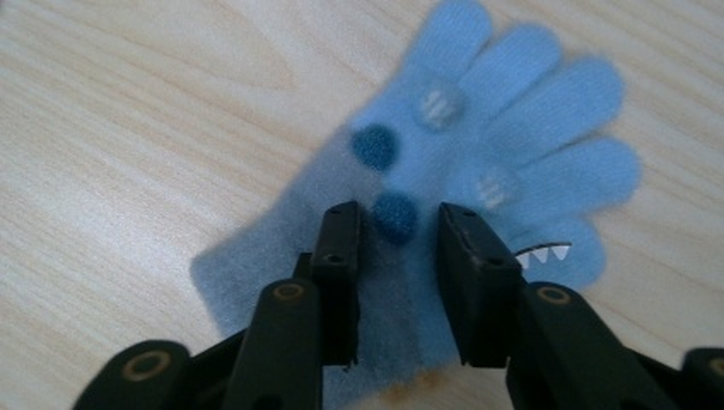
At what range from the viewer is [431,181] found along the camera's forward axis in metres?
0.107

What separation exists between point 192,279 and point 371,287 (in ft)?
0.192

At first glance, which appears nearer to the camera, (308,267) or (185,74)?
(308,267)

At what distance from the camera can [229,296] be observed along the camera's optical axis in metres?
0.101

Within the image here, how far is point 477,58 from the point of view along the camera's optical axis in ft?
0.350

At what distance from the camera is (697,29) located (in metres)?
0.108

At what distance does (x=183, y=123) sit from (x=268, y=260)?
53 millimetres

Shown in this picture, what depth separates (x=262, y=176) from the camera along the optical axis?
0.372 ft

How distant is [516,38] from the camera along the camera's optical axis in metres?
0.105

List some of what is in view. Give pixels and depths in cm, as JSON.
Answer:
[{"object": "decorated glove", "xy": [478, 171], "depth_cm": 10.6}]

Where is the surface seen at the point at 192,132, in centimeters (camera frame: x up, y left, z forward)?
(2.3, 5.2, 11.4)

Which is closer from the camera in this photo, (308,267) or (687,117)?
(308,267)

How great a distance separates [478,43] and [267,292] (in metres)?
0.090

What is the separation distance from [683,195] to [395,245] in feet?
0.290

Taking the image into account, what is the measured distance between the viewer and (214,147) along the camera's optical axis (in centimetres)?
11.4

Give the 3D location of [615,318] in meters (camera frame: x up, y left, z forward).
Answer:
(-0.033, -0.075, 0.109)

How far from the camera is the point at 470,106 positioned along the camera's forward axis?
0.346 ft
